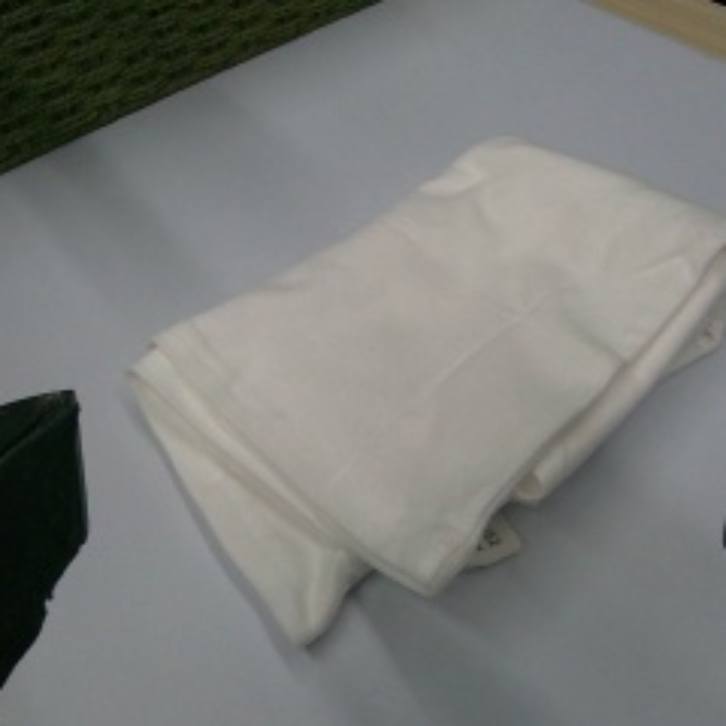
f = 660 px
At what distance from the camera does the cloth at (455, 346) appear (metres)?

Around 0.239 metres

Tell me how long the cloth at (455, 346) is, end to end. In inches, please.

Around 8.5 inches

